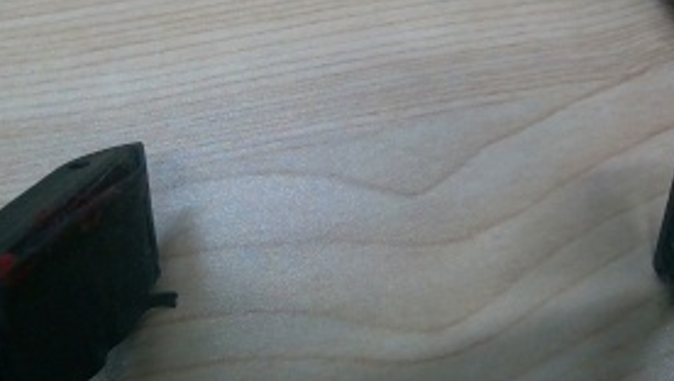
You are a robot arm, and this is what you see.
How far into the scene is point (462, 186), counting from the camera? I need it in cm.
14 centimeters.
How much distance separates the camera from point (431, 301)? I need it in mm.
130 millimeters.
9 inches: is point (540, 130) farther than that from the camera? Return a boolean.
False
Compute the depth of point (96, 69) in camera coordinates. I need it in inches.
6 inches.
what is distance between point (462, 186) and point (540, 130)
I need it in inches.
1 inch.
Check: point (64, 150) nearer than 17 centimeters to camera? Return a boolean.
True
